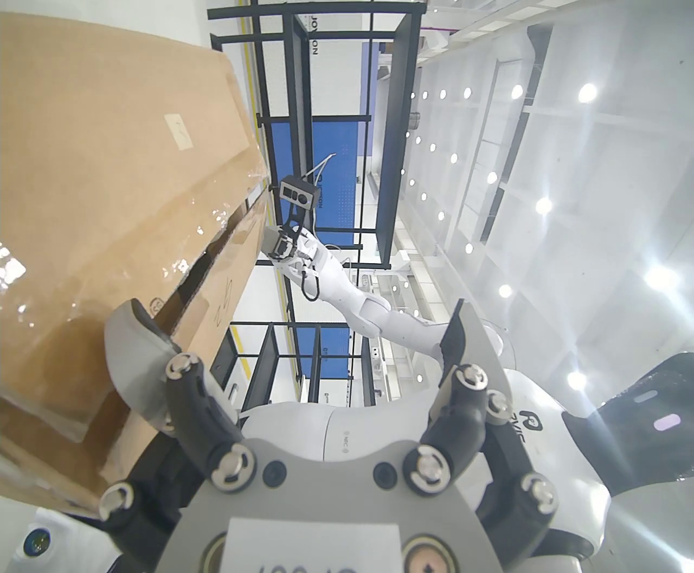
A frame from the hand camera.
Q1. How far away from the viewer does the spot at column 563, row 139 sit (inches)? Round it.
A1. The depth is 141 in.

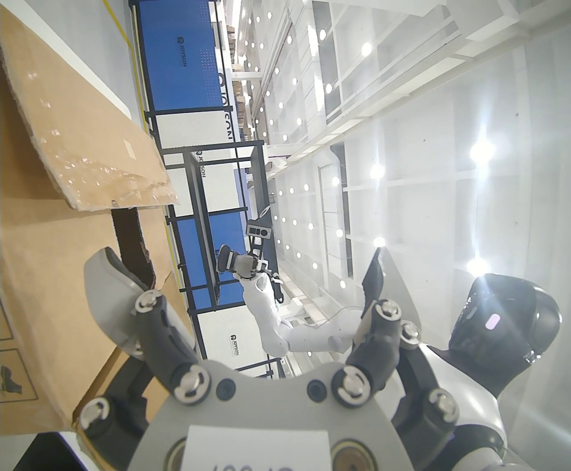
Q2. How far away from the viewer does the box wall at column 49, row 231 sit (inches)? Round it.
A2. The depth is 5 in.

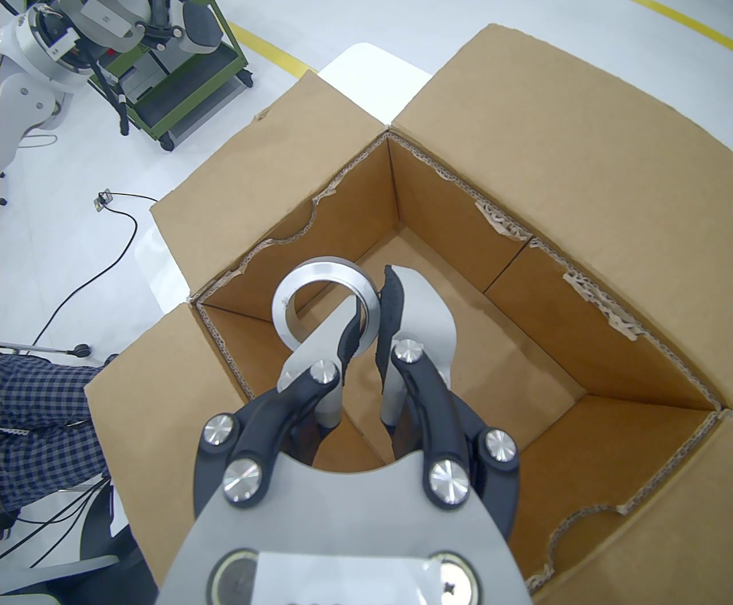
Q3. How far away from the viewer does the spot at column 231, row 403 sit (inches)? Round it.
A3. The depth is 8 in.

